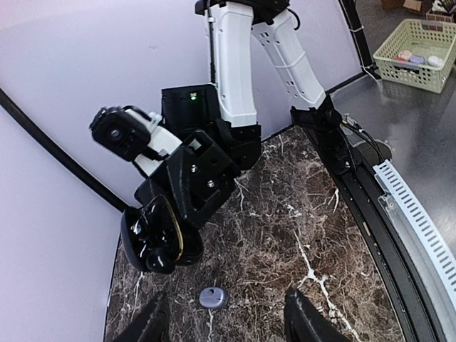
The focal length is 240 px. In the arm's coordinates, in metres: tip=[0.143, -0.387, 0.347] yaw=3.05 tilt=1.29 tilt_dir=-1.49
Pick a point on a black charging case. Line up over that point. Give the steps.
Black charging case: at (158, 239)
Spot straight below the gripper: (341, 340)
Error right in the image ~ -0.054 m
Error up in the image ~ 0.050 m
Image right, in the arm's axes = (cos(yaw), sin(yaw)) = (cos(3.05), sin(3.05)) = (-0.996, 0.091)
Image up, in the arm's axes = (-sin(yaw), cos(yaw)) = (-0.091, -0.996)
Move = error right * image right + error up * image up = -0.054 * (-0.996, 0.091) + 0.050 * (-0.091, -0.996) = (0.049, -0.055) m
New position = tip + move = (0.143, -0.387) + (0.049, -0.055) = (0.192, -0.442) m
Distance to move = sqrt(0.049**2 + (-0.055)**2) = 0.074 m
Lined up before moving (within 0.02 m)? 0.074 >= 0.02, so no
